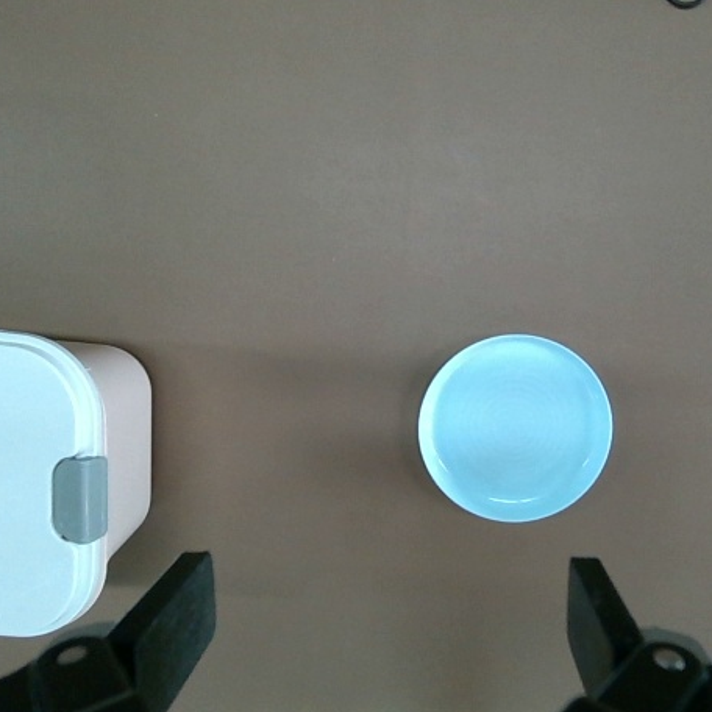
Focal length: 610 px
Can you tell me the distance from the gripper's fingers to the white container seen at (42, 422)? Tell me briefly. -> About 0.395 metres straight-line.
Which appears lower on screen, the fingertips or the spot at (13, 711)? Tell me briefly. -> The spot at (13, 711) is lower in the image.
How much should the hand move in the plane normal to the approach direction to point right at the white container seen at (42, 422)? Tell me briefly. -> Shift 0.277 metres left and 0.025 metres down.
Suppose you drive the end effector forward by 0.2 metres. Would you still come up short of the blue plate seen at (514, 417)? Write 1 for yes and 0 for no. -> 1
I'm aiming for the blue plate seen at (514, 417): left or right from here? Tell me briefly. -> Right for the blue plate seen at (514, 417).
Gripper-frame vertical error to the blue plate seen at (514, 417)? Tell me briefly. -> Move the gripper 0.054 metres down.
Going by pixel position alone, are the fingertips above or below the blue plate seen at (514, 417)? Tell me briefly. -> In the frame, the fingertips are below the blue plate seen at (514, 417).
